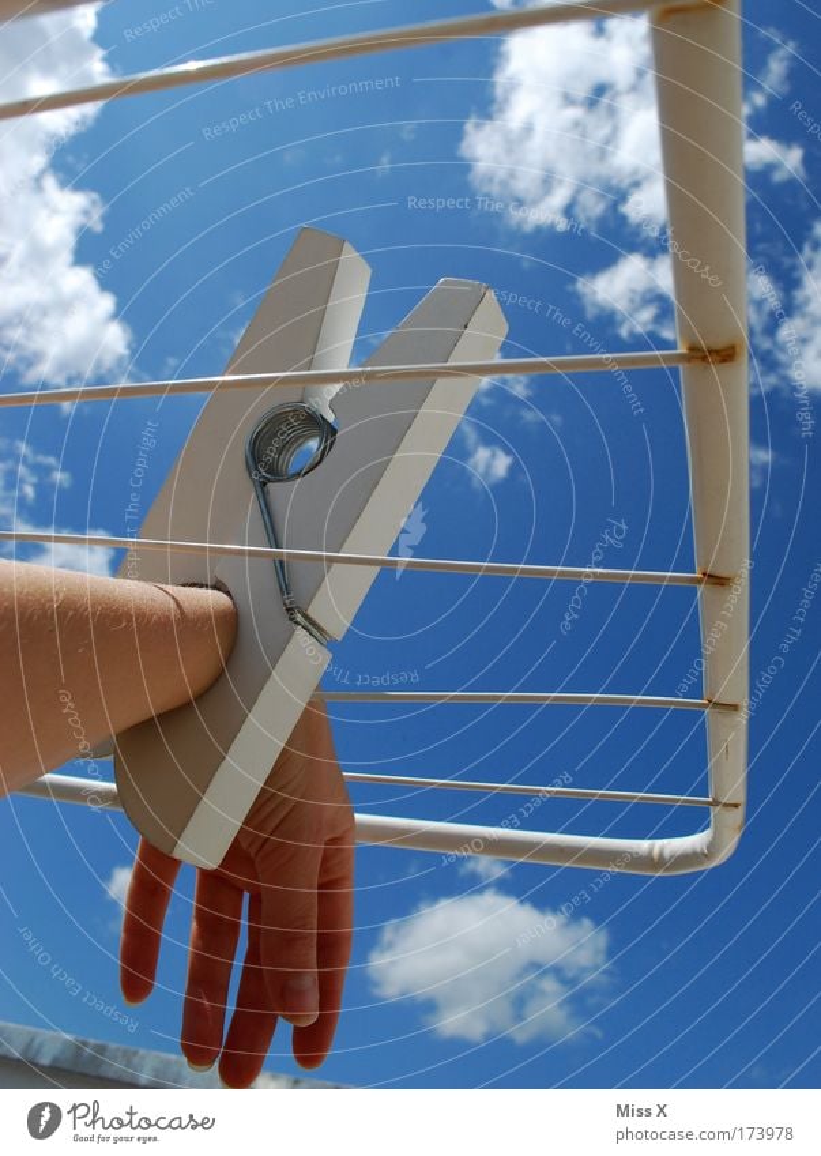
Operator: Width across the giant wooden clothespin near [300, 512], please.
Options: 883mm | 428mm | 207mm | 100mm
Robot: 100mm
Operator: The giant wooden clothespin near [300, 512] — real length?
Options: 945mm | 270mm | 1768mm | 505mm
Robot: 270mm
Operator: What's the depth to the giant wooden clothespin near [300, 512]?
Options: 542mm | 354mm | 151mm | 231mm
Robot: 542mm
